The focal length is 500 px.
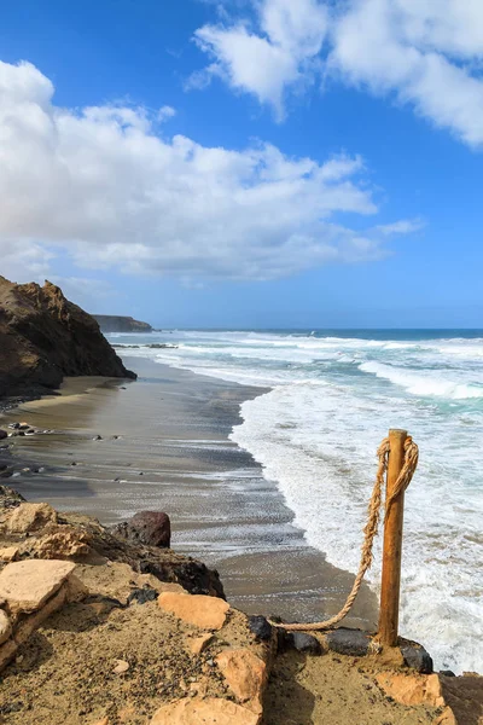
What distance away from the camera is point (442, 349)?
45.8 meters

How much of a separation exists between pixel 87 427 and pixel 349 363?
24.6m

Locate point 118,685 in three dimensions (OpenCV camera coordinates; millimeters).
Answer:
(-679, 1790, 2754)

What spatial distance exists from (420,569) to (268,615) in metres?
1.92

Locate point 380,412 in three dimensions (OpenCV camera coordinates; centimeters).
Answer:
(408, 147, 1455)

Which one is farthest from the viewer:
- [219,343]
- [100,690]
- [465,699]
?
[219,343]

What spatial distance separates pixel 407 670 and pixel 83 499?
4865 mm

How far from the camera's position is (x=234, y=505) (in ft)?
23.0

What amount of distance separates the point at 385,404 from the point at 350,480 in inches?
335

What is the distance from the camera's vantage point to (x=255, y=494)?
7496 millimetres

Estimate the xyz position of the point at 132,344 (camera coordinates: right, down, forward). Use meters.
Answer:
(-11.70, -1.87, 53.22)

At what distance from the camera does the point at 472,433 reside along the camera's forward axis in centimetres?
1192

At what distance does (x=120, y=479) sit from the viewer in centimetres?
782

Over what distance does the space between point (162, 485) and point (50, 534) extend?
3565 mm

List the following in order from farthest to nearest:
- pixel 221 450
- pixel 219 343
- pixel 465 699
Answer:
1. pixel 219 343
2. pixel 221 450
3. pixel 465 699

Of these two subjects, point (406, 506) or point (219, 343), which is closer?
point (406, 506)

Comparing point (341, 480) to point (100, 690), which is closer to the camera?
point (100, 690)

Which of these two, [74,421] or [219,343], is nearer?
[74,421]

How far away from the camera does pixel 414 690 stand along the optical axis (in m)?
3.12

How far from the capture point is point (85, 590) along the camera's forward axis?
3477mm

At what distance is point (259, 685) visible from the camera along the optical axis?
2.79 meters

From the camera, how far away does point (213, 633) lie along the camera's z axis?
3189 millimetres

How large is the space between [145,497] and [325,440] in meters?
4.99
